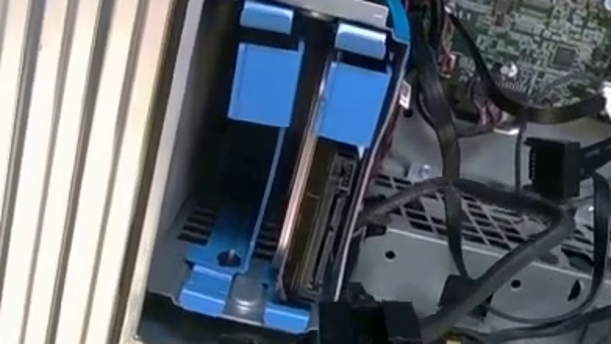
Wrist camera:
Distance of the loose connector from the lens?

The depth is 15.6 centimetres.

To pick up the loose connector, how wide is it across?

Around 1.3 centimetres across.

